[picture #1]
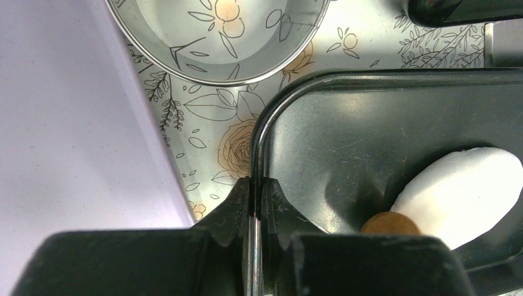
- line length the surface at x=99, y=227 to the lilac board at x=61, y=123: 6.2cm.
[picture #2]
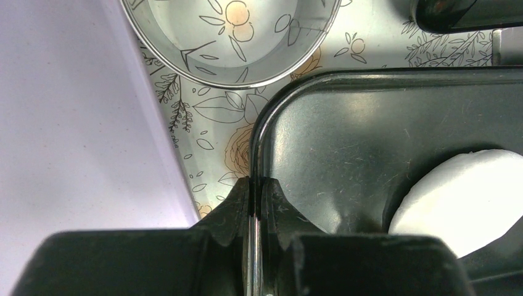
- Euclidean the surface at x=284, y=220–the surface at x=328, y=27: 6.7cm.
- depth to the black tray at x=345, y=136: 15.6cm.
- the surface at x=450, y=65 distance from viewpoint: 15.5cm.
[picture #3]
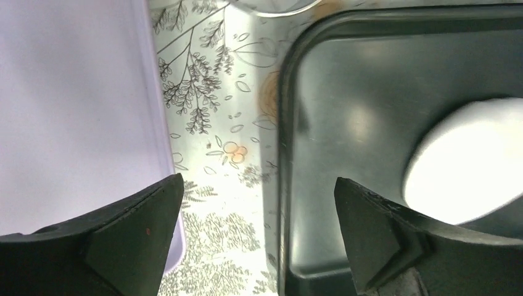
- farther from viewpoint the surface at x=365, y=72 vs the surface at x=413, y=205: The surface at x=413, y=205.
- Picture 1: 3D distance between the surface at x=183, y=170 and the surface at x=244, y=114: 4.5cm.
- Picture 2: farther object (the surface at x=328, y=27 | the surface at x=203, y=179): The surface at x=203, y=179.
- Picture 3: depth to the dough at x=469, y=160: 19.9cm.
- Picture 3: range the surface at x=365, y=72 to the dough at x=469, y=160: 11.1cm.
